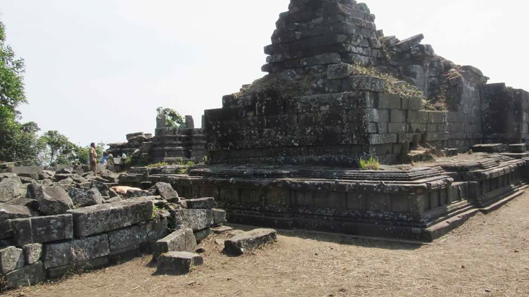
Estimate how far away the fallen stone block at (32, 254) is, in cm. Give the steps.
Endpoints: (32, 243), (32, 264)
Real size: about 25.1 cm
Apparent size = 264 - 243 = 21 px
Focal length: about 450 px
Depth = focal length * real size / apparent size = 450 * 25.1 / 21 = 537.9 cm
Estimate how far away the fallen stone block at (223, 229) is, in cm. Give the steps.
Endpoints: (213, 232), (232, 227)
Real size: about 34.3 cm
Apparent size = sqrt((232 - 213)^2 + (232 - 227)^2) = 20 px
Depth = focal length * real size / apparent size = 450 * 34.3 / 20 = 771.7 cm
